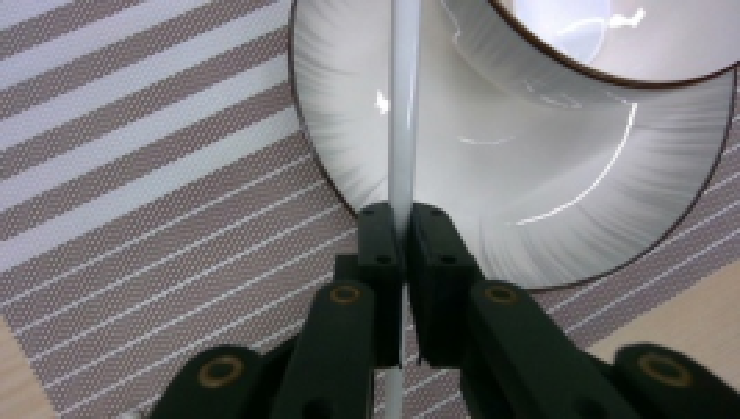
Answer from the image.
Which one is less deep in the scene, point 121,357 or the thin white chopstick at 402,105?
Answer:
thin white chopstick at 402,105
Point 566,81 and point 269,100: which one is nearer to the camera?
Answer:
point 566,81
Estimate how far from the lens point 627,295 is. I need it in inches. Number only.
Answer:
7.2
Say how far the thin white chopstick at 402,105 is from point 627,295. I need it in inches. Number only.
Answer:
6.6
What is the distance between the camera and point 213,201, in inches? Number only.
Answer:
6.5
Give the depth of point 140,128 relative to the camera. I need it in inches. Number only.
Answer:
6.4
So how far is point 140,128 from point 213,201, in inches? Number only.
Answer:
1.7
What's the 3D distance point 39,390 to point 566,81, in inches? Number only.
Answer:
9.0
